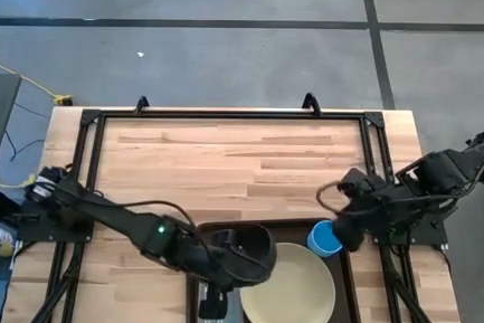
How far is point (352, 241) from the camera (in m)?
0.643
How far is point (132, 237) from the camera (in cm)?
59.6
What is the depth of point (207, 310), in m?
0.668
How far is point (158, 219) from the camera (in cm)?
60.9
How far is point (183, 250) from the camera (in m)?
0.608
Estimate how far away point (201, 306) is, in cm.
68.1
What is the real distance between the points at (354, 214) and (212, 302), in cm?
31.8
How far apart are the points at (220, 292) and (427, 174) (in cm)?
42.6
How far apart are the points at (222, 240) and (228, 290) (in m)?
0.097
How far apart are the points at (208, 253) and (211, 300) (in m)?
0.149
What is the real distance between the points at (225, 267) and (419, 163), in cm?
36.1
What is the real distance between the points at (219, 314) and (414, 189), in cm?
40.0
